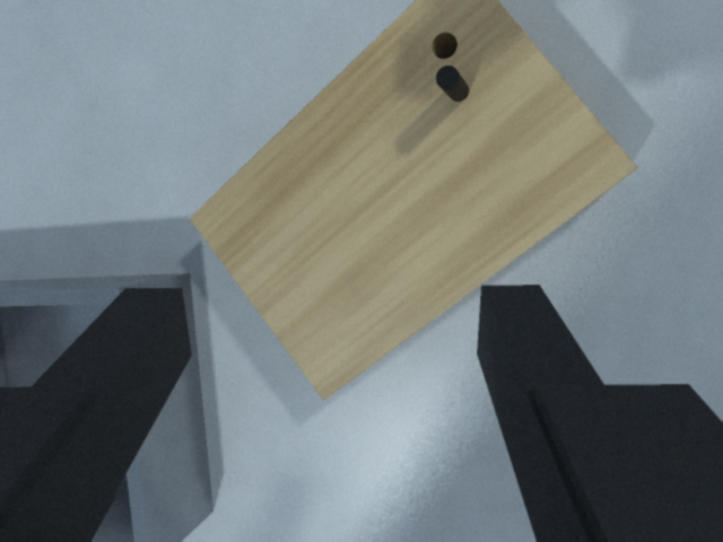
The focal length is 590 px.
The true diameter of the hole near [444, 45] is 1.0 centimetres.
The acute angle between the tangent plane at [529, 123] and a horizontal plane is 0 deg.
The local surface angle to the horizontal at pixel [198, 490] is 90 deg.
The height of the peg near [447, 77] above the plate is 2.8 centimetres.
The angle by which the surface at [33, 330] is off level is 0 deg.
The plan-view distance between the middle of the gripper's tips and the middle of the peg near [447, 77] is 7.1 centimetres.
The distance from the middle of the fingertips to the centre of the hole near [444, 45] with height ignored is 8.8 centimetres.
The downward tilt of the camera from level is 71 deg.
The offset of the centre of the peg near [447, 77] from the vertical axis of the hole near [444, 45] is 1.9 centimetres.
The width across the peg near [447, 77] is 0.8 centimetres.
